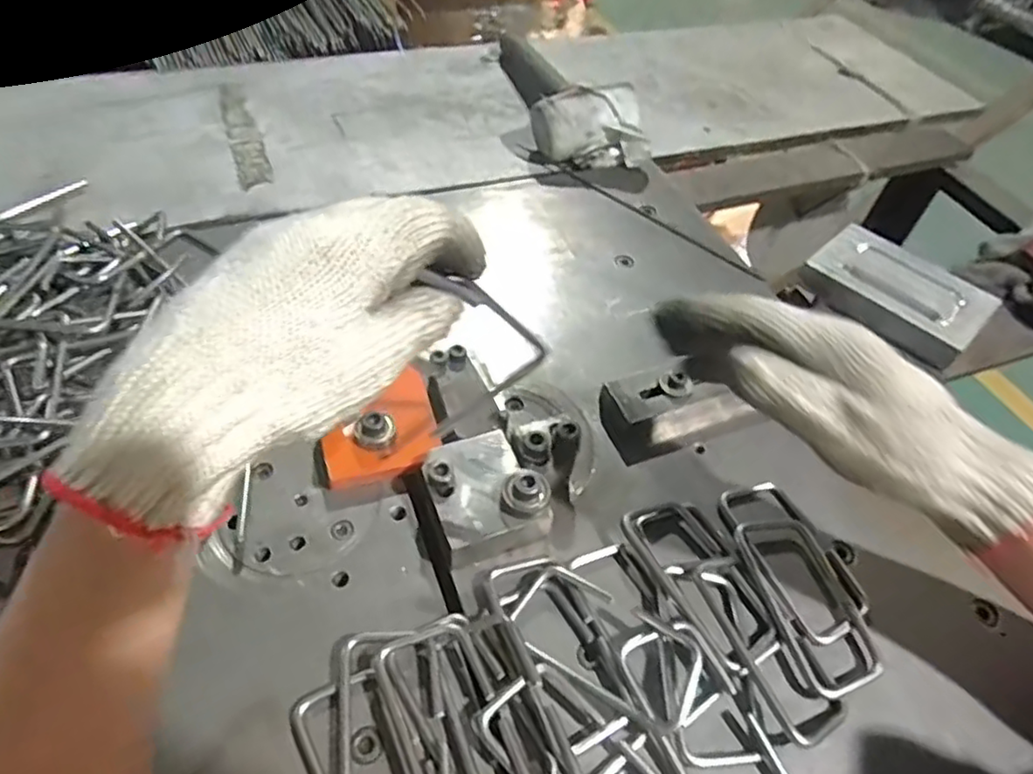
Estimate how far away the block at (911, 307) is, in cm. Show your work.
Endpoints: (821, 249), (974, 339)
True size ≈ 15.7 cm
Size in the image = sqrt((974 - 821)^2 + (339 - 249)^2) = 178 px
Focal length ≈ 650 px
Distance from the camera = focal length * true size / size in the image = 650 * 15.7 / 178 = 57.3 cm
